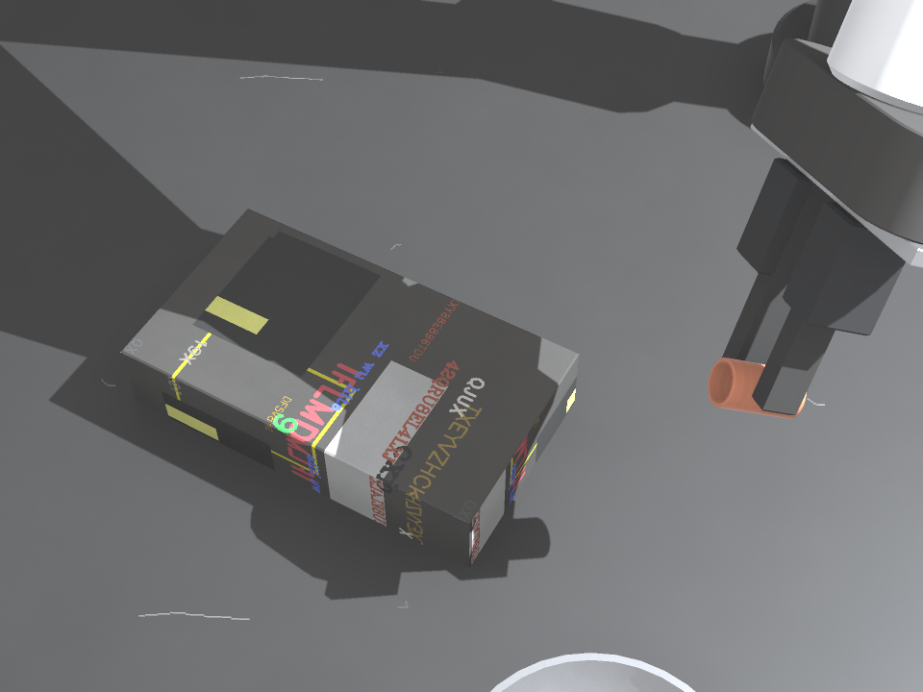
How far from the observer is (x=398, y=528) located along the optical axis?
607 mm

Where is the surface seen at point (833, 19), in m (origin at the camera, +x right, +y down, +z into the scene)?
(0.188, -0.165, 0.719)

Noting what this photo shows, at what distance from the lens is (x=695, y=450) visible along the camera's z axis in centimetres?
63.7

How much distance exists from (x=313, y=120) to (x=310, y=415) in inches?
8.79

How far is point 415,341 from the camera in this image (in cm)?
62.5

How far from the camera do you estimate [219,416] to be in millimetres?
618

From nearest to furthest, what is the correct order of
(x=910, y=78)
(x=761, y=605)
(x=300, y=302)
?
(x=910, y=78)
(x=761, y=605)
(x=300, y=302)

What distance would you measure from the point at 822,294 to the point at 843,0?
28.6 centimetres

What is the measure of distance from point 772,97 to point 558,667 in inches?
8.96

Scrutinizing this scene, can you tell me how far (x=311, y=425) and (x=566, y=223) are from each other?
19.4cm

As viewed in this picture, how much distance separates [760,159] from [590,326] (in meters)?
0.147

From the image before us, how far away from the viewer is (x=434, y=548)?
0.603 meters

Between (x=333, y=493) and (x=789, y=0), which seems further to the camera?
(x=789, y=0)

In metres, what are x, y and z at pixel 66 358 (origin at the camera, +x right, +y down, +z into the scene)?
(-0.186, 0.006, 0.668)

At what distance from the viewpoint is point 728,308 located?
2.251 feet

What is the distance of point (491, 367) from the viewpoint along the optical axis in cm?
61.7

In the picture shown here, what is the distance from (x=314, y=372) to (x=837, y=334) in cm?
25.1

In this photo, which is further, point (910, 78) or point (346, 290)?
point (346, 290)

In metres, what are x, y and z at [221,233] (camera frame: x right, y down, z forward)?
(-0.121, -0.057, 0.716)

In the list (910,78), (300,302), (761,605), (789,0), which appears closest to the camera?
(910,78)

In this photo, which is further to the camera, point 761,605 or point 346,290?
point 346,290

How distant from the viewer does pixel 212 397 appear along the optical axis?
23.94 inches

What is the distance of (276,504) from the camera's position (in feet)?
2.034
